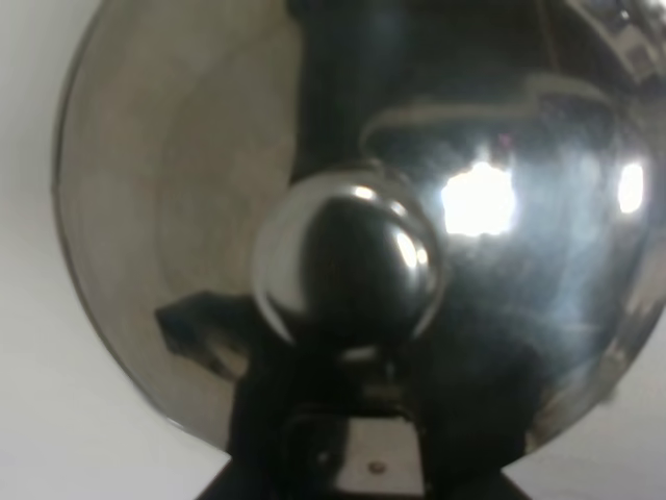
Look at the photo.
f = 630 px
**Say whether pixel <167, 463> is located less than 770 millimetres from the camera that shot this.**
Yes.

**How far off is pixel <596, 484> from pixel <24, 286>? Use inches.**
~10.5 inches.

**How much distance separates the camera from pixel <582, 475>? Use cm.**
~25.9 centimetres.

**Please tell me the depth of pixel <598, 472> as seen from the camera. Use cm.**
~25.7 centimetres.

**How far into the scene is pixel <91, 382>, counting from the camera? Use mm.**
~309 millimetres.

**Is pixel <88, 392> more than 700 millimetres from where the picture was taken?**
No.

